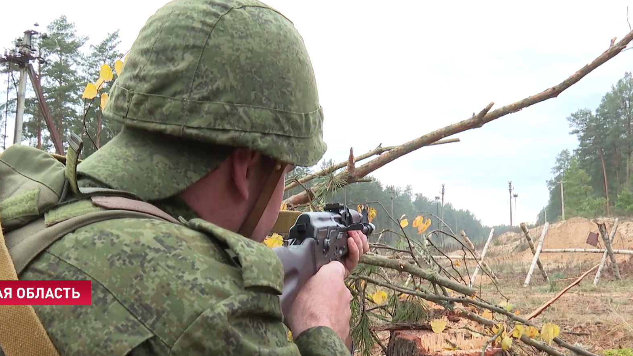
Query: need distance the assault rifle seen at 317,244 to the spot at 78,278
[A] 13 centimetres
[B] 27 centimetres
[C] 57 centimetres
[D] 6 centimetres
Result: [C]
Query: the assault rifle or the spot at 78,278 nearer to camera
[A] the spot at 78,278
[B] the assault rifle
Result: [A]
Query: How far back from the lens is the spot at 181,263?
[A] 99 centimetres
[B] 10 centimetres
[C] 46 centimetres
[D] 21 centimetres
Result: [A]
Query: Along the viewing direction, how far away is the spot at 165,272?
[A] 167 centimetres
[B] 34 centimetres
[C] 58 centimetres
[D] 98 centimetres
Result: [D]
Query: Find the depth of the spot at 139,97.
[A] 180 centimetres
[B] 116 centimetres
[C] 278 centimetres
[D] 430 centimetres
Result: [B]
